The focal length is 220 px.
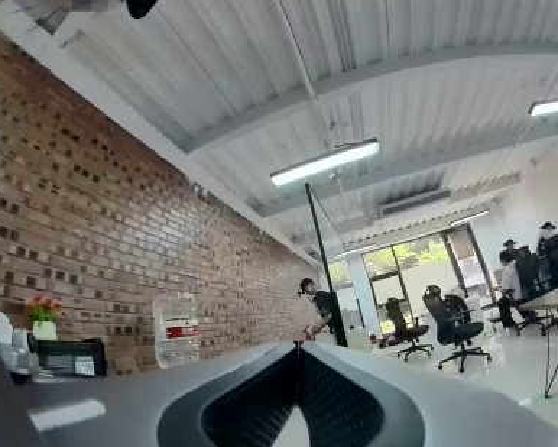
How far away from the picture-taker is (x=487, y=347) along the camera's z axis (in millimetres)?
1687

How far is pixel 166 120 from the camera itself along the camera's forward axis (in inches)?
66.65

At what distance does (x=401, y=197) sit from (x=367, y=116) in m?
1.975

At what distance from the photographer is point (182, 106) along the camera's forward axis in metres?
1.608

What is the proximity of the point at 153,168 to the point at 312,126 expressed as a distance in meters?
1.417

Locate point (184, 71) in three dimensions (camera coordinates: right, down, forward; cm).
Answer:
(-68.8, -107.8, 135.7)

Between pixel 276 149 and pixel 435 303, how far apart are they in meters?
2.433

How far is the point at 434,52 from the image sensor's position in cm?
123.3

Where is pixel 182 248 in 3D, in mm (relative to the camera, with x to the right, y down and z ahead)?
(-696, 171, 1526)

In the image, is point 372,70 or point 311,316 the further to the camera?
point 311,316

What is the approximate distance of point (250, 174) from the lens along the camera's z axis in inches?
99.08

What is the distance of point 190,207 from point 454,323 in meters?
2.816

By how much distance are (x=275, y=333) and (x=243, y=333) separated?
0.662 m

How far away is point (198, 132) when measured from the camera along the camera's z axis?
6.136 ft

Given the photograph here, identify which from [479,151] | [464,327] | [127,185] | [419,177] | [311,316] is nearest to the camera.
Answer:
[127,185]

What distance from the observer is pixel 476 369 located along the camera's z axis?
1.361 metres

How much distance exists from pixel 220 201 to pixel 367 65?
5.868ft

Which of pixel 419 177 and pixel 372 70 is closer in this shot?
pixel 372 70

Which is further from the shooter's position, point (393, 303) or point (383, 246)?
point (383, 246)

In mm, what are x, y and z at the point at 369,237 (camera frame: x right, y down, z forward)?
(1755, 271, 4018)

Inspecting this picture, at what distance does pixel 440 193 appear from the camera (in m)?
2.915

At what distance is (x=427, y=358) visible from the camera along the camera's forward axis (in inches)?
87.22

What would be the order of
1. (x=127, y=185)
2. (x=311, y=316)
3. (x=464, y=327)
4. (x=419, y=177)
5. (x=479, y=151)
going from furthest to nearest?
(x=311, y=316), (x=419, y=177), (x=479, y=151), (x=464, y=327), (x=127, y=185)
